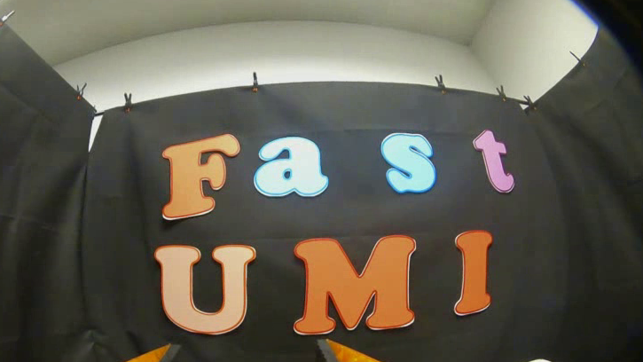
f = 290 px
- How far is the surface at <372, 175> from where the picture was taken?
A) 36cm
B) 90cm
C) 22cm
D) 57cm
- B
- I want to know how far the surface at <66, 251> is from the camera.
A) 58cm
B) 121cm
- A
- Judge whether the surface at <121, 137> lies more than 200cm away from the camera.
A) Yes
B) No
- B
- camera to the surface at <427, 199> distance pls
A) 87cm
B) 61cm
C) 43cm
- A
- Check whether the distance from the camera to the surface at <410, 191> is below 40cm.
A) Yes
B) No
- B
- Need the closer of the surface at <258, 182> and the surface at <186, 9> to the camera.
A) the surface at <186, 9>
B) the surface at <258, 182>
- B
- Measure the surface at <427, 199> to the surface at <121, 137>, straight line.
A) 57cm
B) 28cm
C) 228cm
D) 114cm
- D
